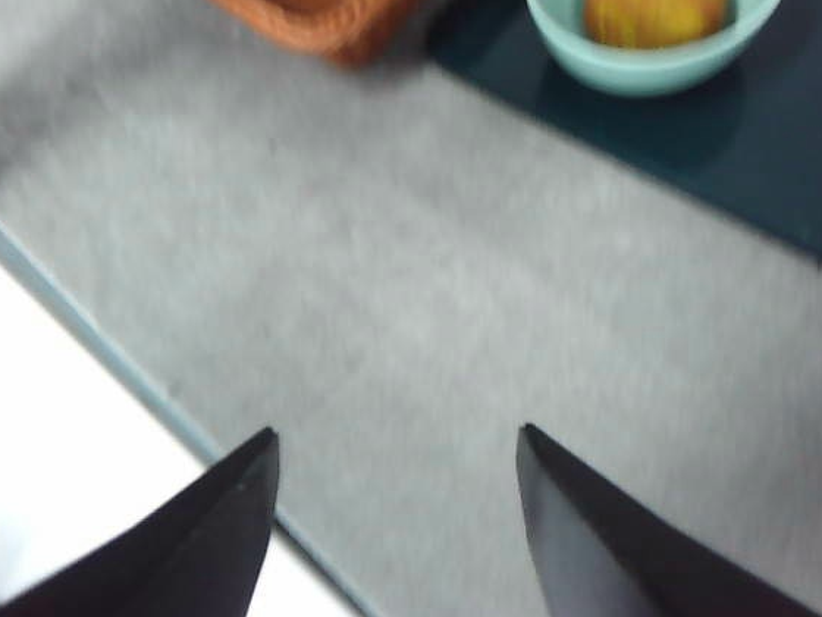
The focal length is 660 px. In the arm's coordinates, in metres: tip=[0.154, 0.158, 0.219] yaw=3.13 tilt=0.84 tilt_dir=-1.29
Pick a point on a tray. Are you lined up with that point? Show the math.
Tray: at (756, 140)
Spot straight below the gripper: (523, 530)
Gap right in the image ~ 0.127 m
Gap up in the image ~ 0.180 m
Image right, in the arm's axes = (cos(yaw), sin(yaw)) = (cos(3.13), sin(3.13)) = (-1.000, 0.012)
Image up, in the arm's axes = (-sin(yaw), cos(yaw)) = (-0.012, -1.000)
Move = gap right * image right + gap up * image up = 0.127 * (-1.000, 0.012) + 0.180 * (-0.012, -1.000) = (-0.129, -0.178) m
New position = tip + move = (0.154, 0.158) + (-0.129, -0.178) = (0.025, -0.020) m
Length of the move = sqrt((-0.129)**2 + (-0.178)**2) = 0.220 m
Lined up (within 0.02 m)? 0.220 >= 0.02, so no
